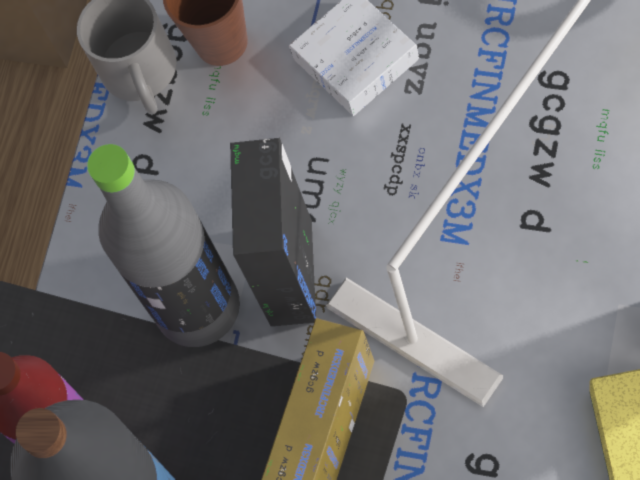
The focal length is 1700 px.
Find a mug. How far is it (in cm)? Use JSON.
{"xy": [121, 39], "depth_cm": 158.4}
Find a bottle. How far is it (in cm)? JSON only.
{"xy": [163, 252], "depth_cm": 128.4}
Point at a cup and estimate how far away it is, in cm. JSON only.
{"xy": [215, 36], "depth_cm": 149.7}
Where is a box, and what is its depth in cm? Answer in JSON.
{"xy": [272, 232], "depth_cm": 130.5}
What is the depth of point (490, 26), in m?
1.538
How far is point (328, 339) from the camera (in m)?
1.362
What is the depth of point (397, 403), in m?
1.419
